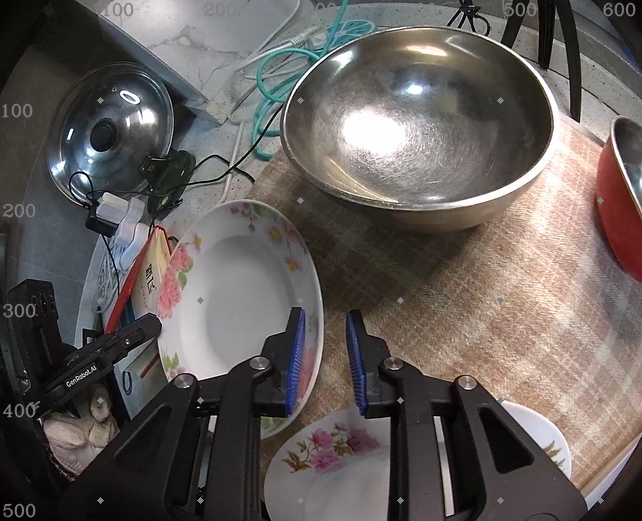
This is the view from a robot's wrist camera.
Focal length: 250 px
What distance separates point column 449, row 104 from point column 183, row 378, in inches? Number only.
7.5
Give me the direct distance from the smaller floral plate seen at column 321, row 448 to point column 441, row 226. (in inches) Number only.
5.2
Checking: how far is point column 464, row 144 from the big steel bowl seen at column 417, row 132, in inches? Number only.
1.2
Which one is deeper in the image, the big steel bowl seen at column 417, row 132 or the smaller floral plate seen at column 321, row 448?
big steel bowl
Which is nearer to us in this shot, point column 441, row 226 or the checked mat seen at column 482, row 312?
point column 441, row 226
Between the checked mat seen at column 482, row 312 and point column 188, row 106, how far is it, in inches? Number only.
21.6
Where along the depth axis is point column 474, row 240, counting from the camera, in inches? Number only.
5.0
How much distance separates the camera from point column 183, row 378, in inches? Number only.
2.6
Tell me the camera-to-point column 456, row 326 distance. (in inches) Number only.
4.7
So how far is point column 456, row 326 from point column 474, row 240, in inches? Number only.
2.0
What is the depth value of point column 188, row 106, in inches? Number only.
14.8
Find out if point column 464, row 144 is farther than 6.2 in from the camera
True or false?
false
